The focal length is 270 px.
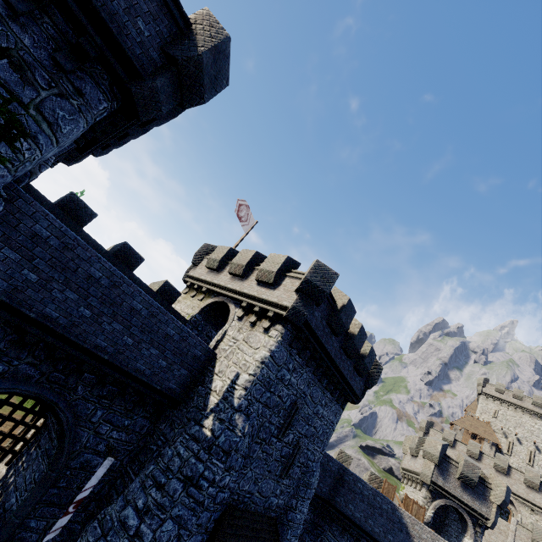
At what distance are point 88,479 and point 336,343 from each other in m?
12.3

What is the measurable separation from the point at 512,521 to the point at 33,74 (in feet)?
167

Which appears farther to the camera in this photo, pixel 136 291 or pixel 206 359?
pixel 206 359

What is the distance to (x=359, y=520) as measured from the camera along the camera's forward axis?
1942cm

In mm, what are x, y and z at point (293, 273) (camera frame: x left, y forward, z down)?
(-1163, 14047, 154)

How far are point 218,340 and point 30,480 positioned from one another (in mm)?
8371

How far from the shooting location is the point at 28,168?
6820 mm

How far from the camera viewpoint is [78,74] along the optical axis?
5.94 meters

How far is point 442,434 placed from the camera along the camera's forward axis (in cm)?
4075

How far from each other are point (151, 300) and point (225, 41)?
873 centimetres

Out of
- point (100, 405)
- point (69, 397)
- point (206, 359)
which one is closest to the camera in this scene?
point (69, 397)

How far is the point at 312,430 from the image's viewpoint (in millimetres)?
15516

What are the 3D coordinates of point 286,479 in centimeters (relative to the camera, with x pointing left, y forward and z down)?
(-83, 1433, 1104)

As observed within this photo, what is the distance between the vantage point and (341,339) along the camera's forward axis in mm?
15289

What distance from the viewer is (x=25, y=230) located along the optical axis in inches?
306

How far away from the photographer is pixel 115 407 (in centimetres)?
1076

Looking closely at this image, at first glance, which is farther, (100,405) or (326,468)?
(326,468)

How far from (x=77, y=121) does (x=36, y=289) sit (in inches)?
203

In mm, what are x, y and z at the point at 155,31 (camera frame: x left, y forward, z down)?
(2746, 6438, -5683)

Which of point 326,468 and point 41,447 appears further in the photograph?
point 326,468

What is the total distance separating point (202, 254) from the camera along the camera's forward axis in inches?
780

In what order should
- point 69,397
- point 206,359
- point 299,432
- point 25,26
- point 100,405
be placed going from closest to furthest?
1. point 25,26
2. point 69,397
3. point 100,405
4. point 206,359
5. point 299,432

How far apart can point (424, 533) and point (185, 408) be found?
20.2m
